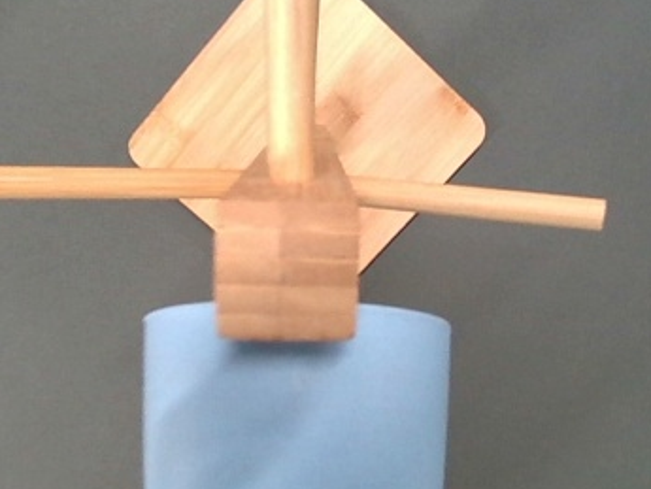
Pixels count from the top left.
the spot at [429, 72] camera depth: 44.4 cm
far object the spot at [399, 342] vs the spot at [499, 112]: the spot at [499, 112]
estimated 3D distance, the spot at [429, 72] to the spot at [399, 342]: 31.4 cm
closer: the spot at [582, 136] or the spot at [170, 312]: the spot at [170, 312]
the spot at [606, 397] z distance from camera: 49.6 cm
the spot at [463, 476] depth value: 50.5 cm
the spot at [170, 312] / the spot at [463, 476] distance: 39.5 cm
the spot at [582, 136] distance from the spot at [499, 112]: 5.5 cm
